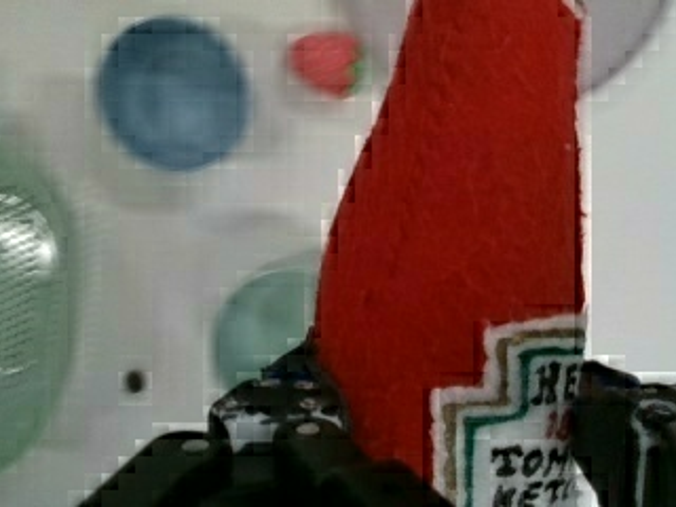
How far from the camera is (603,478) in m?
0.13

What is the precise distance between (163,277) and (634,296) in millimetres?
363

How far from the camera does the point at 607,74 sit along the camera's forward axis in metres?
0.53

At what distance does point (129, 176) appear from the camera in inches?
19.26

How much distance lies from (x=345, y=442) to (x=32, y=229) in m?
0.44

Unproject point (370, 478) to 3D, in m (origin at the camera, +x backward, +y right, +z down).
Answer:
(-0.086, 0.004, 0.029)

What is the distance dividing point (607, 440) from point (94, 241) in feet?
1.39

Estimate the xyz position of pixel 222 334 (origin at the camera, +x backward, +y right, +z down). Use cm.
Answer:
(-48.4, -8.6, 6.1)

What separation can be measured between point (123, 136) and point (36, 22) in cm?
11.3

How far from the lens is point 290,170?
50.1 cm

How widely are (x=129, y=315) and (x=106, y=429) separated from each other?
84 mm

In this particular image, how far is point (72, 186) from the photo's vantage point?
0.49 meters

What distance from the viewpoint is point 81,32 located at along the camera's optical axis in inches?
19.51

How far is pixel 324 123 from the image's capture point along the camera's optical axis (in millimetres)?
507

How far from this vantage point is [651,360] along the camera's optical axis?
51.8 centimetres

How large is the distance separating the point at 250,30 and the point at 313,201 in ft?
0.47

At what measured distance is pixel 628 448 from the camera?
0.12 m

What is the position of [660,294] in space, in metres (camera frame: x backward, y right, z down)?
(-0.522, 0.250, 0.032)
